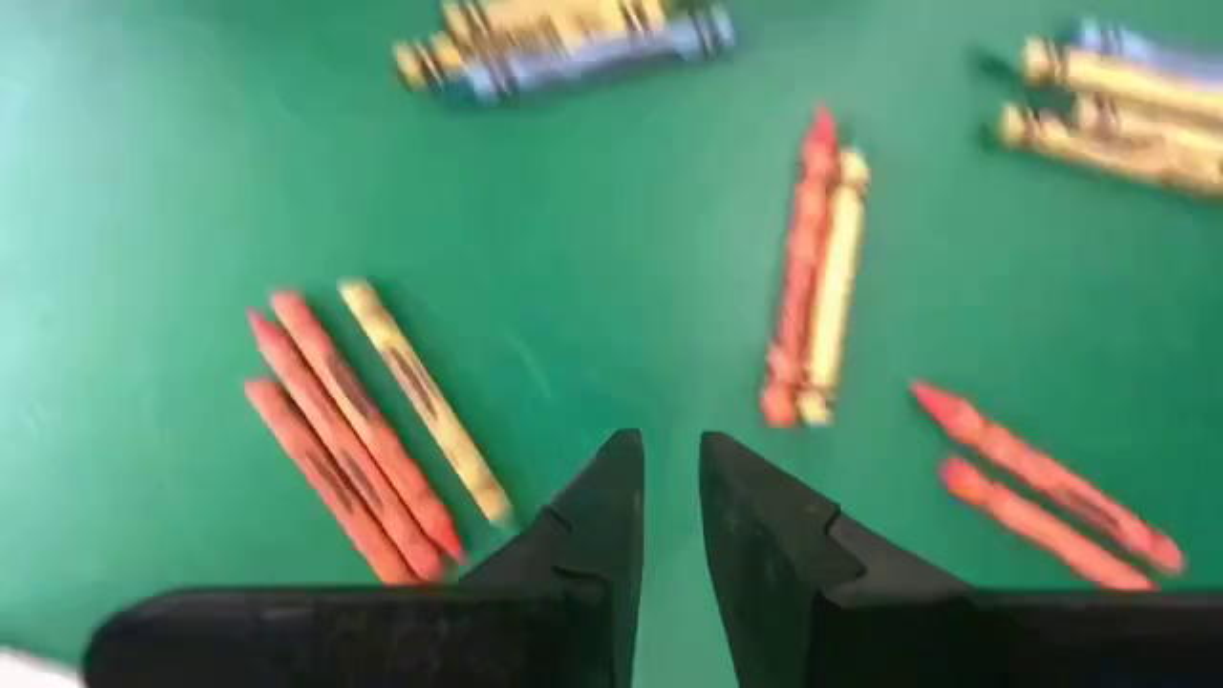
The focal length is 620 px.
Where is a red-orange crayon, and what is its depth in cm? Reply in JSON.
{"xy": [291, 308], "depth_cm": 17.9}
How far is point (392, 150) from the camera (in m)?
0.18
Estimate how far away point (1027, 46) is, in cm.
18.2
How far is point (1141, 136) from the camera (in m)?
0.18
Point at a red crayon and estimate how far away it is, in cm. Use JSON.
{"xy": [975, 430], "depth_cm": 18.1}
